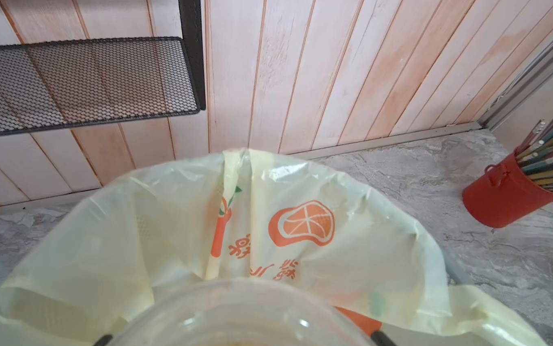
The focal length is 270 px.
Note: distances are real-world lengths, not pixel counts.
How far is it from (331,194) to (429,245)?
6.3 centimetres

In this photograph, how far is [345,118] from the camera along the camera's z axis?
1.833ft

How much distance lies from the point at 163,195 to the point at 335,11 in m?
0.346

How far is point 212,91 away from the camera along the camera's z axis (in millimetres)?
400

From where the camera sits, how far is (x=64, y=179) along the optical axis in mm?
416

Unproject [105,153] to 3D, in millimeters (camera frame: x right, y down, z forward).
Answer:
(-274, -29, 409)

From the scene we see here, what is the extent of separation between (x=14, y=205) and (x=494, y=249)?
2.710 feet

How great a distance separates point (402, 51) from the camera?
489 millimetres

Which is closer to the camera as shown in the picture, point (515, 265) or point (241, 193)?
point (241, 193)

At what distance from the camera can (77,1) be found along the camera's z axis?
26.9 cm

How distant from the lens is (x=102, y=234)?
0.139 meters

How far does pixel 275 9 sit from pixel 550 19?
1.715 ft

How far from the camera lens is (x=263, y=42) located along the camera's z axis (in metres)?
0.384

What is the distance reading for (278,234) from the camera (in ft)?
0.703

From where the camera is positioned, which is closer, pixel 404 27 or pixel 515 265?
pixel 404 27

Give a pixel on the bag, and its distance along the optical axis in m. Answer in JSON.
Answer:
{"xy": [306, 237], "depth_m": 0.221}

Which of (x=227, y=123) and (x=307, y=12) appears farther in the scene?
(x=227, y=123)

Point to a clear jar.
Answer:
(185, 309)

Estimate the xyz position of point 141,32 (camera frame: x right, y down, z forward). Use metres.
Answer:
(-0.158, -0.152, 0.311)
